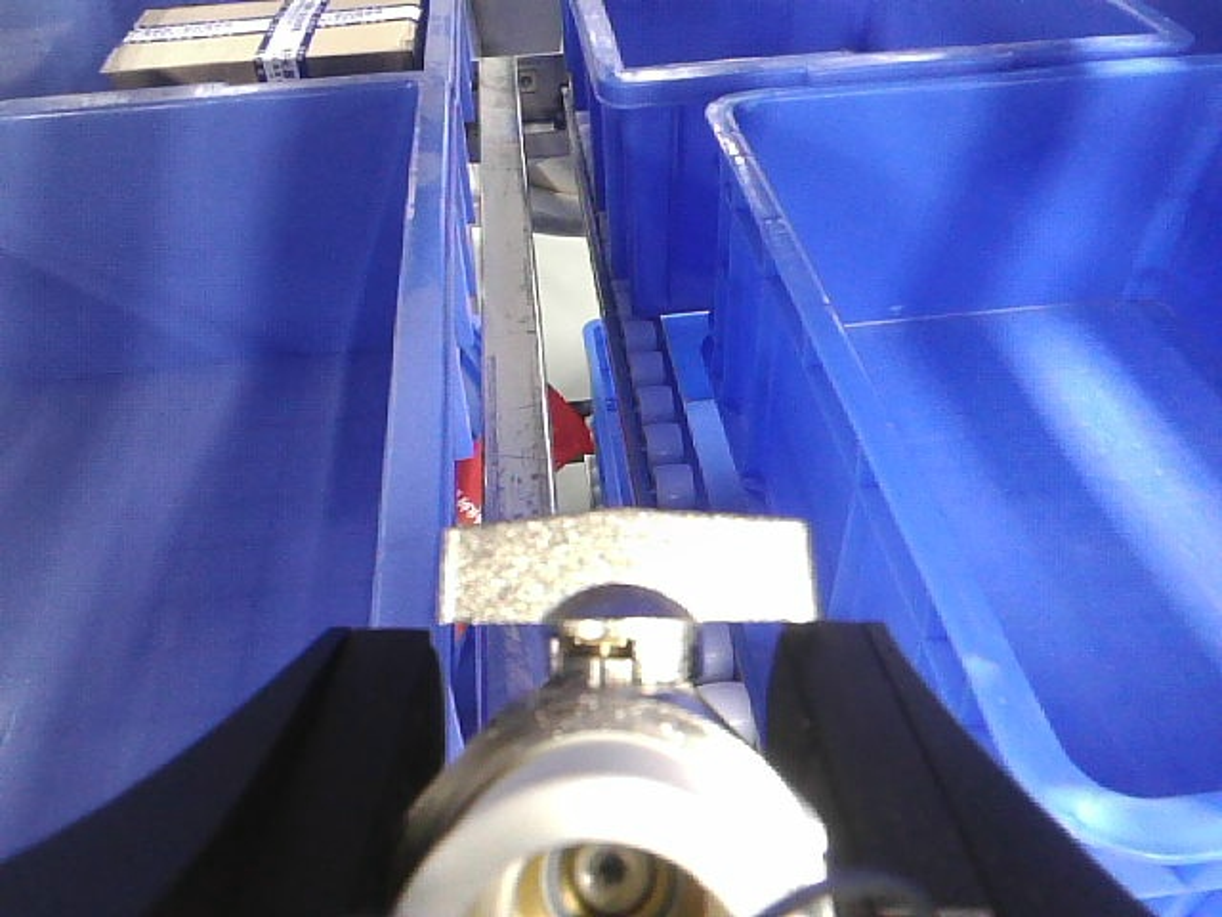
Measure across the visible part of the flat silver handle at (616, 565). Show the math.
True size ≈ 4.6 cm
Endpoints: (441, 567), (810, 564)
Size in pixels = √((810 − 441)² + (567 − 564)²) = 369 px
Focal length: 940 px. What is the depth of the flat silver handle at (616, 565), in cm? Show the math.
Depth = focal length × true size ÷ size in pixels = 940 × 4.6 ÷ 369 = 11.7 cm
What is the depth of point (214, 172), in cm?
51.1
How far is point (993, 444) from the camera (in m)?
0.538
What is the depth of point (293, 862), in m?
0.077
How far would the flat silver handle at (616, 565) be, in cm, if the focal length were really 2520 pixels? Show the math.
Depth = focal length × true size ÷ size in pixels = 2520 × 4.6 ÷ 369 = 31.4 cm
